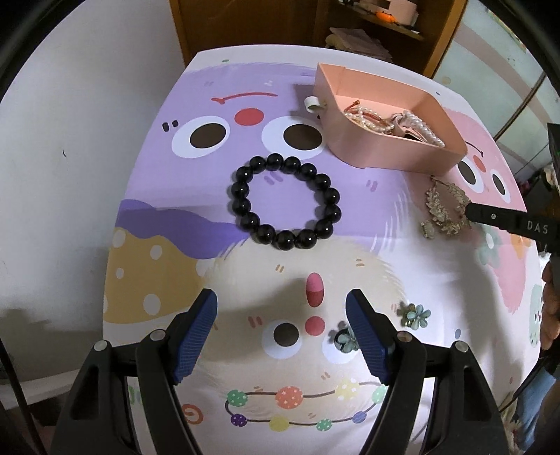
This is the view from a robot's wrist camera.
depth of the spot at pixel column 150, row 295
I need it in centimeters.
14.8 centimeters
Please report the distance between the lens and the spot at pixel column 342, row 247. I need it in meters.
0.167 meters
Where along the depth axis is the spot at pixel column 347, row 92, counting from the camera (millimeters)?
227 millimeters
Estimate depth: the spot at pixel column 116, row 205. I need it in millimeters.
683 millimeters
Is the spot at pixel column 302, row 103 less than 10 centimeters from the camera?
no
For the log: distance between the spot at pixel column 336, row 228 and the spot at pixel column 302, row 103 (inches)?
6.6 inches
